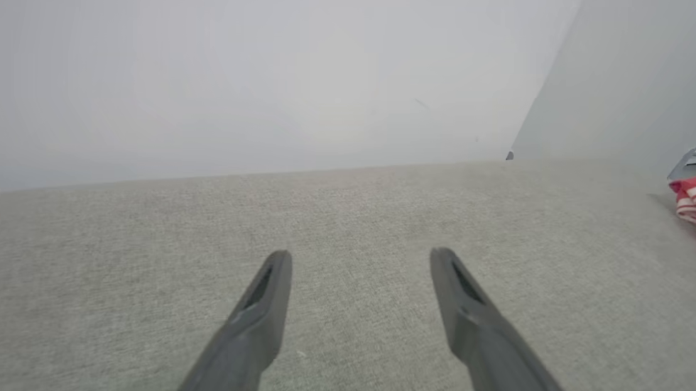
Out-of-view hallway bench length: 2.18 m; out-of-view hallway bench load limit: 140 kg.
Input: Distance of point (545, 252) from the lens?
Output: 0.237 meters.
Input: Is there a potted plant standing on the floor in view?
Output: No, none is visible.
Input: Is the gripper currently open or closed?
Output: The gripper is open, with its two fingers apart.
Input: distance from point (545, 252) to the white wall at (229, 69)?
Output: 0.365 meters.
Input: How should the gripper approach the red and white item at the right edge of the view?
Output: Move right, then grasp it gently.
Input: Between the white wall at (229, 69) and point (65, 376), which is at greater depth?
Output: The white wall at (229, 69).
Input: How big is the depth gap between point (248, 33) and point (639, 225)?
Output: 0.096 meters.
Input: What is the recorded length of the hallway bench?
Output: The recorded length of the hallway bench is 2.18 m.
